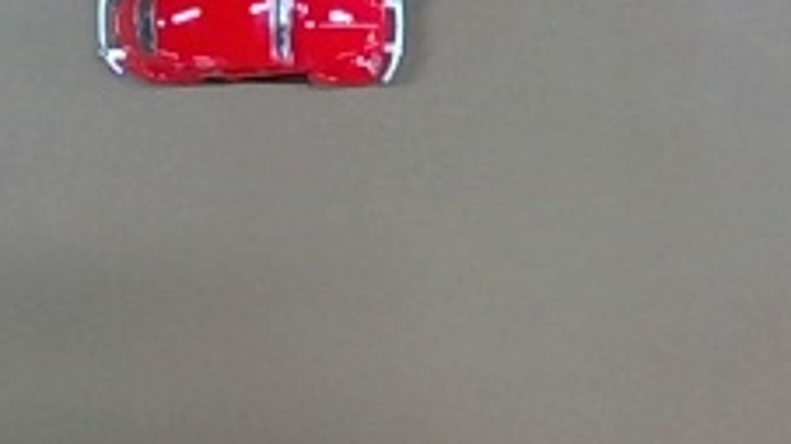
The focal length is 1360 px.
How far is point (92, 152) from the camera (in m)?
0.540
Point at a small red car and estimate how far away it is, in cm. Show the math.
Position in the image: (323, 26)
Endpoints: (99, 21), (403, 27)
Size in the image = sqrt((403 - 99)**2 + (27 - 21)**2) = 304 px
Actual size ~ 12.0 cm
Distance from the camera = focal length * actual size / size in the image = 1360 * 12.0 / 304 = 53.7 cm
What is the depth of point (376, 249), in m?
0.544
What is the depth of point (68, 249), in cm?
54.6
